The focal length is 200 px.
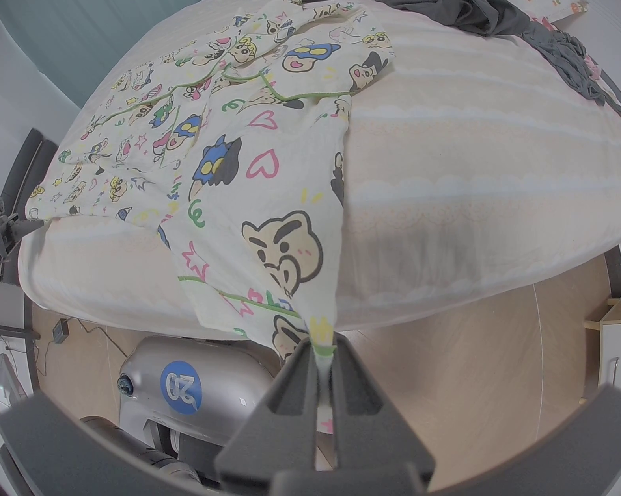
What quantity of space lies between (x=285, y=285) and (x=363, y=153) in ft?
0.366

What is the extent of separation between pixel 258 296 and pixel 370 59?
229mm

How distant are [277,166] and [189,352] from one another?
0.371 meters

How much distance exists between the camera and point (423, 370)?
44.0 centimetres

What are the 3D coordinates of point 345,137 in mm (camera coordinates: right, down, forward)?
(28, -86, 145)

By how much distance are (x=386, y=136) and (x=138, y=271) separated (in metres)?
0.238

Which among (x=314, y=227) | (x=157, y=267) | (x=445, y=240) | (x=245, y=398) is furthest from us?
(x=245, y=398)

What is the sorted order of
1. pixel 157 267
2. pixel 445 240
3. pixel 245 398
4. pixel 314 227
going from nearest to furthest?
1. pixel 314 227
2. pixel 445 240
3. pixel 157 267
4. pixel 245 398

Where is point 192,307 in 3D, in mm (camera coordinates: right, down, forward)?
(-93, 48, 146)

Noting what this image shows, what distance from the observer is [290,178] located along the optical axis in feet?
0.353

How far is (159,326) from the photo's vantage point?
0.177 metres

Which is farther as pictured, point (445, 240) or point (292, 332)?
point (445, 240)

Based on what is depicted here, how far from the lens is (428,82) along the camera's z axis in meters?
0.151

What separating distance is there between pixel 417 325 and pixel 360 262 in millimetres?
463

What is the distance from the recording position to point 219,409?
0.272m

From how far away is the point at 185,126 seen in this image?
0.574 feet

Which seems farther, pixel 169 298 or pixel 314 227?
pixel 169 298

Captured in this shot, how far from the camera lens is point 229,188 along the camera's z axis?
0.116m

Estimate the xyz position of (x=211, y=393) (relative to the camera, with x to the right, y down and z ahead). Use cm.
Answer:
(-16.3, 24.2, 28.1)

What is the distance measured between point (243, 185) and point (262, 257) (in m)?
0.045

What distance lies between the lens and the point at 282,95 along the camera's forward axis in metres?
0.141

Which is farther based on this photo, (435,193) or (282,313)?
(435,193)

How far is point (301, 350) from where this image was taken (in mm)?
77
